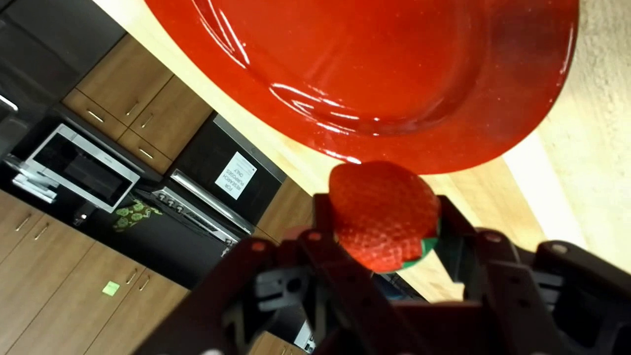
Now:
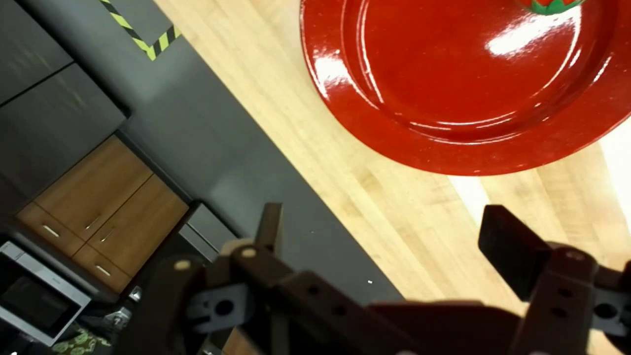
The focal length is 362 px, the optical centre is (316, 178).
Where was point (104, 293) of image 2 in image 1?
[149, 173]
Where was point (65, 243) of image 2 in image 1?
[110, 128]
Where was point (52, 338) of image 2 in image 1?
[111, 206]
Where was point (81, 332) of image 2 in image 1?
[136, 202]
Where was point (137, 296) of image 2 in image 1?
[178, 178]
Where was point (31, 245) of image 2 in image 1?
[80, 128]
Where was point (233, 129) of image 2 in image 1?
hidden
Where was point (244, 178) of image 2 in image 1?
hidden
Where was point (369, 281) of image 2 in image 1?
hidden
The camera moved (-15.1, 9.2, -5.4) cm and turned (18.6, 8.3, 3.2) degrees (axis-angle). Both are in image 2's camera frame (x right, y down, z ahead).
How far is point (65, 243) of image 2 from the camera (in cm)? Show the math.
Same point in image 1: (110, 128)
Lens distortion: small
Without the rotation = (110, 128) rotated by (-18.6, -8.3, -3.2) degrees = (31, 262)
Shift in x = 31 - 65 = -34 px
Pixels from centre = 31 - 316 = -285 px
Depth = (focal length * move right - pixels from centre * move ahead) / shift = (362 * (-15.1) - (-285) * (-5.4)) / (-34) = (-5466.2 - 1539) / (-34) = -7005.2 / (-34) = 206.0 cm
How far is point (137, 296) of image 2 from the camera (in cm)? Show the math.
Same point in image 1: (178, 178)
Lens distortion: small
Without the rotation = (178, 178) rotated by (-18.6, -8.3, -3.2) degrees = (106, 315)
Shift in x = 106 - 137 = -31 px
Pixels from centre = 106 - 316 = -210 px
Depth = (focal length * move right - pixels from centre * move ahead) / shift = (362 * (-15.1) - (-210) * (-5.4)) / (-31) = (-5466.2 - 1134) / (-31) = -6600.2 / (-31) = 212.9 cm
